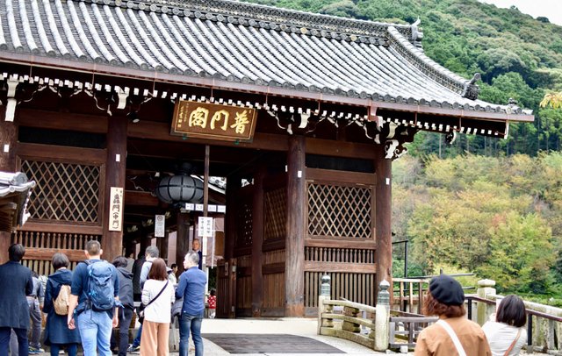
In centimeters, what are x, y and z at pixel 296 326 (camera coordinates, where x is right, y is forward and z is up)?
(30, 1544, -292)

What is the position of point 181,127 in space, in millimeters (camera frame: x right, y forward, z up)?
(-1977, 15617, 1002)

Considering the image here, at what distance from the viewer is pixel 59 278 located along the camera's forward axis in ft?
31.9

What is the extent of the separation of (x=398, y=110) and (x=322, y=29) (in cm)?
566

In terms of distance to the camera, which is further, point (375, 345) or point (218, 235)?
point (218, 235)

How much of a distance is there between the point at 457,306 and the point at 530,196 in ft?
191

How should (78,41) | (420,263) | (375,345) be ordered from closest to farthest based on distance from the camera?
(375,345)
(78,41)
(420,263)

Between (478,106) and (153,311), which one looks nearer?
(153,311)

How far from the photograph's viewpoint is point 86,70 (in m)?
13.7

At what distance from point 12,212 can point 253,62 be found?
27.3ft

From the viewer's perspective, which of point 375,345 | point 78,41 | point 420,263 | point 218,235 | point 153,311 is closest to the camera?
point 153,311

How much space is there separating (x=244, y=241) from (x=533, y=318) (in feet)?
24.5

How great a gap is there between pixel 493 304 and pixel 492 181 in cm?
5116

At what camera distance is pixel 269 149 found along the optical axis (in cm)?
1683

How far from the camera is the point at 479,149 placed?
78.0m

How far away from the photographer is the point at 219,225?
125ft

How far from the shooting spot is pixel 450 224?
54.2m

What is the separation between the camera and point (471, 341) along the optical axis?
475 cm

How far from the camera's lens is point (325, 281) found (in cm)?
1469

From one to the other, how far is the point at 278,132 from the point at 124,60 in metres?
3.87

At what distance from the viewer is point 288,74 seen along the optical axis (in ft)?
55.1

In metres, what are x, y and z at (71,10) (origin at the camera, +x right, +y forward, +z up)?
(-4.76, 17.89, 3.82)

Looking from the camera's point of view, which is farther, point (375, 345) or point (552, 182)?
point (552, 182)
